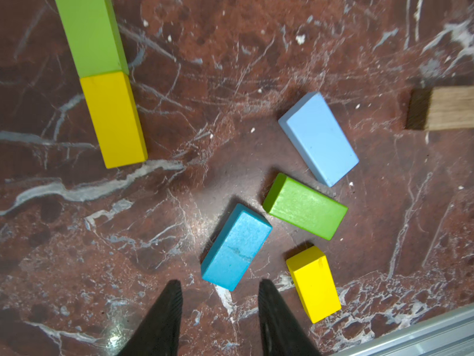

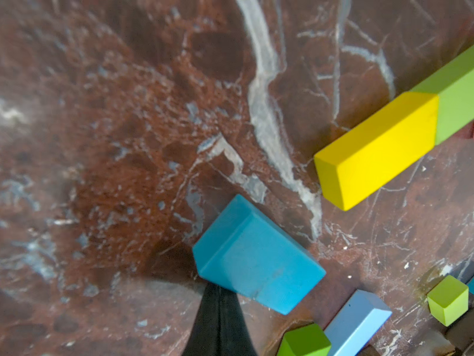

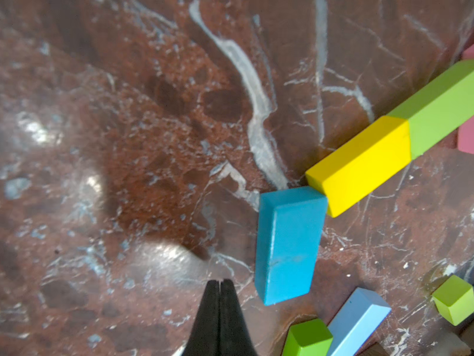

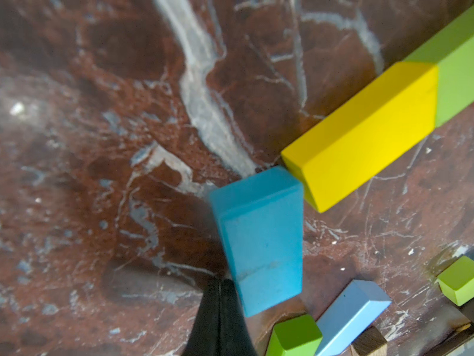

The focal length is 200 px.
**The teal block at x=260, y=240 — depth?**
2.8 inches

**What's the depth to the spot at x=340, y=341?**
5.9 inches

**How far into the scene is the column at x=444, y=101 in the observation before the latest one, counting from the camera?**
4.1 inches

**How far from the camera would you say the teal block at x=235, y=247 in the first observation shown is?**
5.9 inches

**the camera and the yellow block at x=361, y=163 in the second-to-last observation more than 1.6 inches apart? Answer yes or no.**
yes

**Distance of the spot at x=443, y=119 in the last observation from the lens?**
3.1 inches

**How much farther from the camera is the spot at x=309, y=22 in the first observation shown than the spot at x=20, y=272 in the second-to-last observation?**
2.6 inches

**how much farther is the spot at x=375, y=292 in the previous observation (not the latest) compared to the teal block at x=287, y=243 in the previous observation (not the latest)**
3.2 inches

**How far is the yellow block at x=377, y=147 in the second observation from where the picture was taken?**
3.3 inches

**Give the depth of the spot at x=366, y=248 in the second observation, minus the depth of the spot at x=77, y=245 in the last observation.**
2.9 inches

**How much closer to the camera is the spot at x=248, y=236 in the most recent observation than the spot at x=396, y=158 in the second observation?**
0.9 inches

